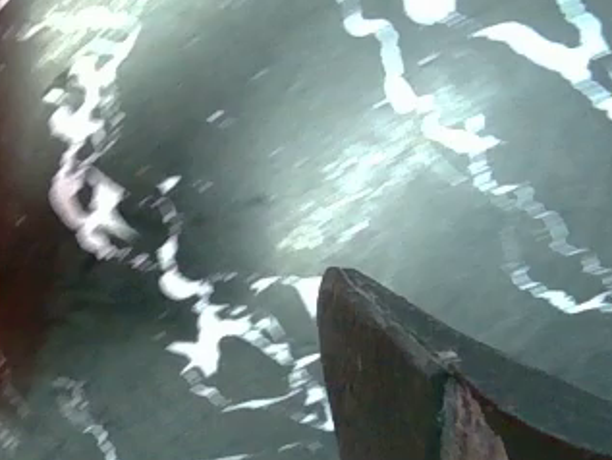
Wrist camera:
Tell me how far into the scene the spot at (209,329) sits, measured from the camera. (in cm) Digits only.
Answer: 23.8
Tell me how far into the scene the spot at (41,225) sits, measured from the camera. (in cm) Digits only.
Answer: 22.3
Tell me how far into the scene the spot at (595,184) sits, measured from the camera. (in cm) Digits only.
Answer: 24.9
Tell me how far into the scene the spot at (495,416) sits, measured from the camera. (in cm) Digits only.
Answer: 8.5
